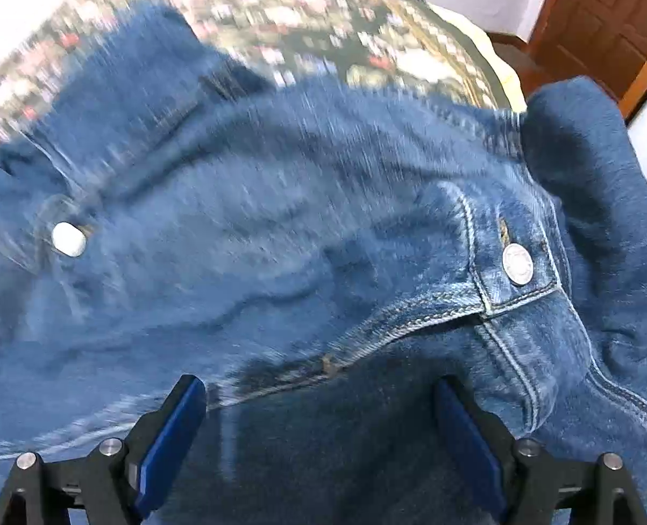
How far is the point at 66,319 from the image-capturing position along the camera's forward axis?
5.95 inches

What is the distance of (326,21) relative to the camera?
263mm

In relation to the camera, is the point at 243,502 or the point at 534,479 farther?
the point at 243,502

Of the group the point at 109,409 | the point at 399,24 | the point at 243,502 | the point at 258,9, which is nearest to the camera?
the point at 243,502

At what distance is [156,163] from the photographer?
14.9cm

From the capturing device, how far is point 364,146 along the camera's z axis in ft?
0.48

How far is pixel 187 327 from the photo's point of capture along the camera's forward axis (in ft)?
0.46

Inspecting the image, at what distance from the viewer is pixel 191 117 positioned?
145 millimetres

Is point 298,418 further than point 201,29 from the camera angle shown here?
No

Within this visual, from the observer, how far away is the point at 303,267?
14.2 cm

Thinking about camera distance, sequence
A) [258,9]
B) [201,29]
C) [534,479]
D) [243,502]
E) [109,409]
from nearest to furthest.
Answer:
1. [534,479]
2. [243,502]
3. [109,409]
4. [201,29]
5. [258,9]

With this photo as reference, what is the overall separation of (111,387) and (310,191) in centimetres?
13.9

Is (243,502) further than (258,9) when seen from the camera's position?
No

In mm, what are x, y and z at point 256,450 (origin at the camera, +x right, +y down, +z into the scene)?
(-26, 73, 112)

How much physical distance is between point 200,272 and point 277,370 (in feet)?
0.19

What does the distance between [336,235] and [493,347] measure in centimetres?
7.9

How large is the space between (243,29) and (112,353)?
0.799 ft

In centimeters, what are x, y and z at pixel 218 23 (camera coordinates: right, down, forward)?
(-8.9, -20.8, 21.9)

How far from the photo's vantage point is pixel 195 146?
0.15 meters

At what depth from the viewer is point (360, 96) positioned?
0.478 ft

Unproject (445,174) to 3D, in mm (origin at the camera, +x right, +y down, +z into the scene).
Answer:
(55, -40, 139)

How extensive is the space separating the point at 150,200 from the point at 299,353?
0.11 metres

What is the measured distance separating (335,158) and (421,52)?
8.42 inches
